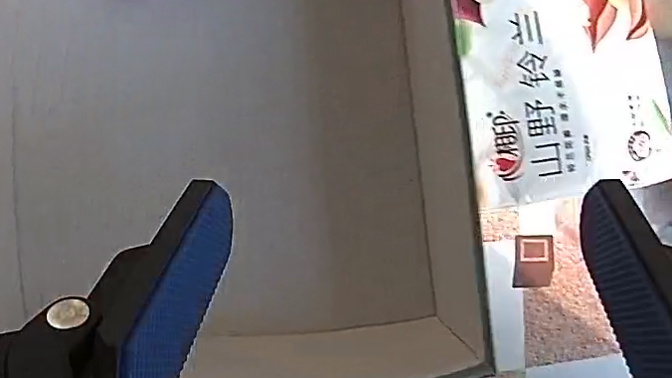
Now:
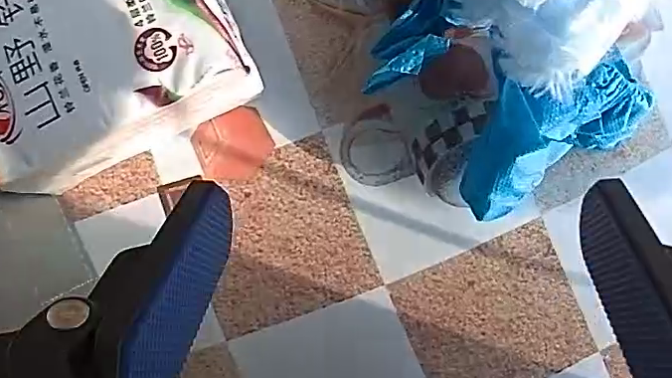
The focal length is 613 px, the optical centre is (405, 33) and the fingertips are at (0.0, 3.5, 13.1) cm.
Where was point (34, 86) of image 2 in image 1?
[546, 143]
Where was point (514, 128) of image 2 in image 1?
out of view
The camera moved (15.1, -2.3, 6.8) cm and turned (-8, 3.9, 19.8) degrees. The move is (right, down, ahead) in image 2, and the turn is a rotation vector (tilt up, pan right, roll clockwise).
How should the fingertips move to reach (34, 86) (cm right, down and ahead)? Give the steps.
Same point in image 1: (546, 143)
Lens distortion: too large to triangulate
Depth ≈ 15.6 cm
Right of the camera ≈ -10.9 cm
Down from the camera ≈ 1.5 cm
Offset = (right, down, depth) − fingertips = (-10.9, 1.5, 15.6) − (0.0, 3.5, 13.1) = (-10.9, -2.0, 2.5) cm
Would closing now pinch that exact spot? no
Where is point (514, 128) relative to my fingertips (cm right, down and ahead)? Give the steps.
Same point in image 1: out of view, so can't triangulate
Depth ≈ 18.4 cm
Right of the camera = (x − centre x) × depth / focal length = (514 − 405) × 18.4 / 613 = 3.3 cm
Down from the camera = (y − centre y) × depth / focal length = (128 − 33) × 18.4 / 613 = 2.9 cm
Offset = (right, down, depth) − fingertips = (3.3, 2.9, 18.4) − (0.0, 3.5, 13.1) = (3.3, -0.6, 5.3) cm
Would closing now pinch that exact spot? no
